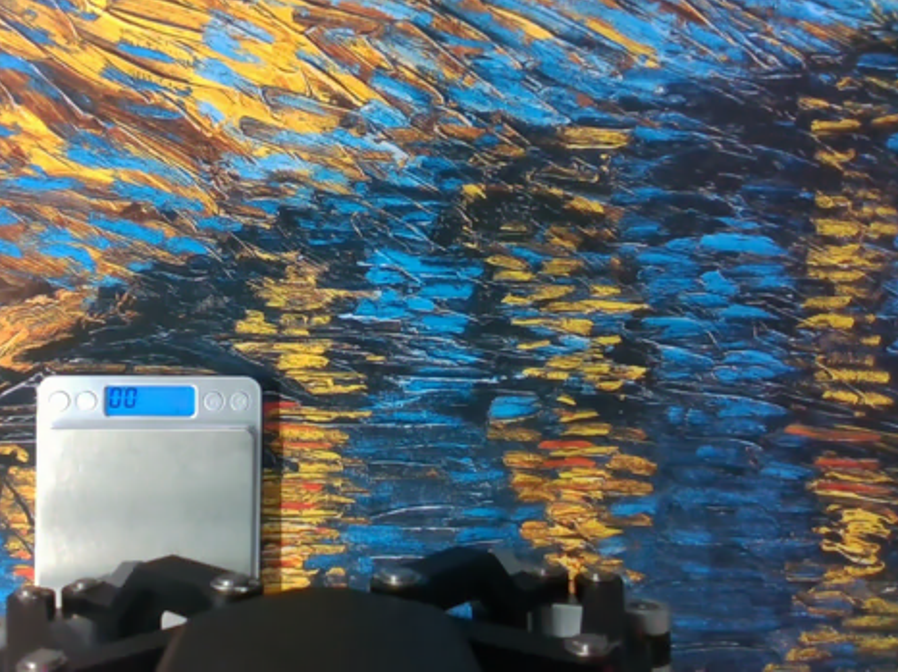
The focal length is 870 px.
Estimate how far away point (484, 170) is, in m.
0.426
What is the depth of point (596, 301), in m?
0.424
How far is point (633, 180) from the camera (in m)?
0.428
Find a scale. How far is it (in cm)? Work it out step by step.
Position in the image: (147, 470)
Edges: (37, 482), (259, 482)
Size in the image = 259 - 37 = 222 px
Actual size: about 10.3 cm
Depth = focal length * actual size / size in the image = 870 * 10.3 / 222 = 40.4 cm
